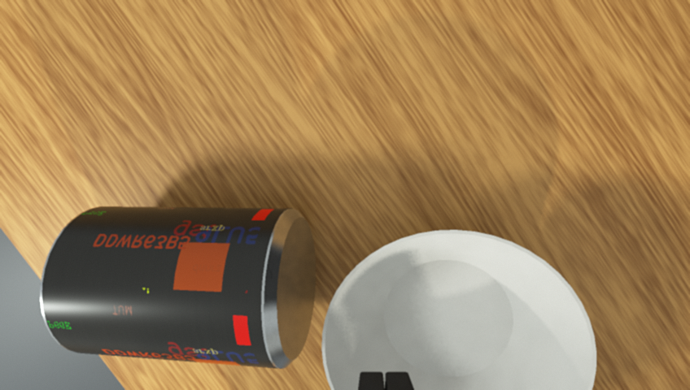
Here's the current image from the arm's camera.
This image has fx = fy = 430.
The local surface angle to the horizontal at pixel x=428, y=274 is 0°.
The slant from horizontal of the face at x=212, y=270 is 33°.
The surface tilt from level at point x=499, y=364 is 54°.
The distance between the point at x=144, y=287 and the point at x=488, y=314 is 7 in.
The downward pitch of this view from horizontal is 75°.
